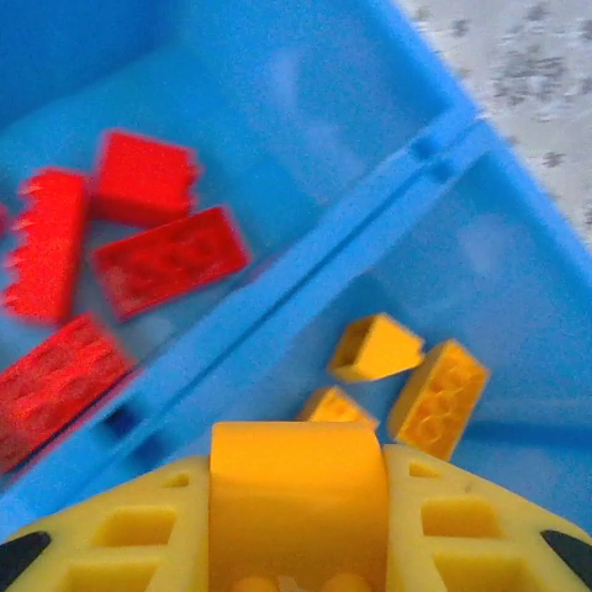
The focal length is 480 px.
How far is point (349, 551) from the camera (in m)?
0.061
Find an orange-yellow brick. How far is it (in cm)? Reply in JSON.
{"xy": [299, 474], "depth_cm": 7.5}
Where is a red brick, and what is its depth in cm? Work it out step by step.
Location: (169, 259)
Edge pixels: (103, 288), (235, 232)
Apparent size = √((235 - 103)² + (288 - 232)²) = 143 px
Real size ≈ 6.5 cm
Distance from the camera = focal length × real size / apparent size = 480 × 6.5 / 143 = 21.8 cm
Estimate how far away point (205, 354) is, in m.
0.128
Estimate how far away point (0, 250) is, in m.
0.212
